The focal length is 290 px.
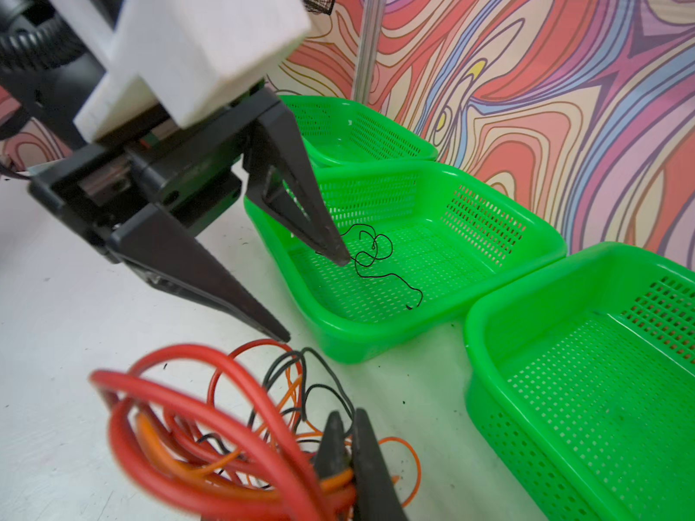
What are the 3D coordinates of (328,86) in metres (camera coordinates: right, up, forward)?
(-0.051, 0.420, 0.749)

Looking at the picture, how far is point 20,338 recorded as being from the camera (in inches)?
10.83

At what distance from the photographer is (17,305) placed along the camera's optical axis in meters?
0.300

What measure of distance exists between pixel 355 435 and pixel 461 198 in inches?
19.13

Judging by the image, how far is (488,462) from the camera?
26.1 centimetres

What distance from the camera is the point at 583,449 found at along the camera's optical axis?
0.281 meters

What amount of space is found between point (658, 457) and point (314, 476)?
40.4 centimetres

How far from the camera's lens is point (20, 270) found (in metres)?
0.332

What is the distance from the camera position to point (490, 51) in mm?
521

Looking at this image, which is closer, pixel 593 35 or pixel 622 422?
pixel 622 422

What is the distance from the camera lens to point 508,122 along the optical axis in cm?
52.0

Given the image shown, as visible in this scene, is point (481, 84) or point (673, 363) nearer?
point (673, 363)

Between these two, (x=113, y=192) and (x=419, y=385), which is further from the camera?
(x=419, y=385)

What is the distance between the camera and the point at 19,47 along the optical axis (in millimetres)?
105

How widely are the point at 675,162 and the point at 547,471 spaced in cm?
40.3

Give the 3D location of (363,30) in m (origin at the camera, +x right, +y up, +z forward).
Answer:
(0.038, 0.528, 0.713)

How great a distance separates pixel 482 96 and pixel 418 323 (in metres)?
0.498
